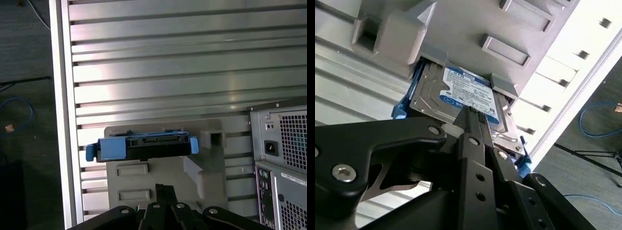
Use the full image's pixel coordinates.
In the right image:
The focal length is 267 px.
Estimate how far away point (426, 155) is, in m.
0.108
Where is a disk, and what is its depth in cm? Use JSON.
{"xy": [465, 94], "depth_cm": 25.8}
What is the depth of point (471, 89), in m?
0.276
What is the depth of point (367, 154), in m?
0.083
